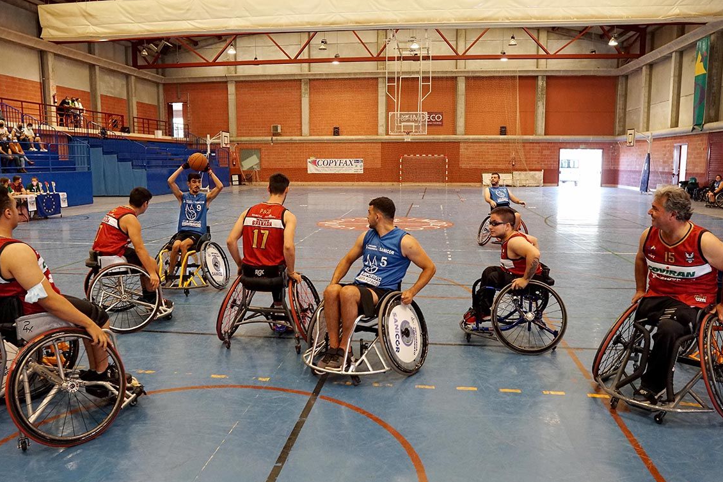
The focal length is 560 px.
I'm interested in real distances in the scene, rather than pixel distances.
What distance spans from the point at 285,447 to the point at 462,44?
32595 millimetres

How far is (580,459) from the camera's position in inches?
128

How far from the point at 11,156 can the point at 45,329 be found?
17105 mm

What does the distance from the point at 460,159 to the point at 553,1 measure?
68.4 ft

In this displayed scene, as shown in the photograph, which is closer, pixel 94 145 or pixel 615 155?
pixel 94 145

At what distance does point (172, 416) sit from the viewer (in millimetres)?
3776

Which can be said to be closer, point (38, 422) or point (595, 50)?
point (38, 422)

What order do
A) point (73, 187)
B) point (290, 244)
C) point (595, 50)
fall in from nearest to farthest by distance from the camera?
point (290, 244) < point (73, 187) < point (595, 50)

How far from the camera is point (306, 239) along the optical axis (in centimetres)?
1195

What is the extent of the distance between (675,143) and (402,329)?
27.6 m

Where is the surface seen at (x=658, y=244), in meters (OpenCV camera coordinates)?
(2.09, 0.02, 3.96)

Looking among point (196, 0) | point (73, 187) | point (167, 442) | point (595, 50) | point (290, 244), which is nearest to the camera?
point (167, 442)

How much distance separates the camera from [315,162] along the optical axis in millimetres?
36163

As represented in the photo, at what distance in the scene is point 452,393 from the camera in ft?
13.8

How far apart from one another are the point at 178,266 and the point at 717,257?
245 inches

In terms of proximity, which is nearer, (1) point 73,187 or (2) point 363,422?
(2) point 363,422

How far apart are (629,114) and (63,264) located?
32494 mm

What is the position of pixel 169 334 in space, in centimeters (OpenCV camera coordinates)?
(-191, 93, 559)

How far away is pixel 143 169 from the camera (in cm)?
2604

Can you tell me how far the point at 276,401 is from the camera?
4.02 metres

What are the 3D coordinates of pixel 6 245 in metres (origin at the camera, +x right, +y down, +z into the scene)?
(-2.05, 0.03, 3.24)

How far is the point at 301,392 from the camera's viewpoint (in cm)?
419

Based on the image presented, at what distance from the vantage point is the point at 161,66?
102 feet
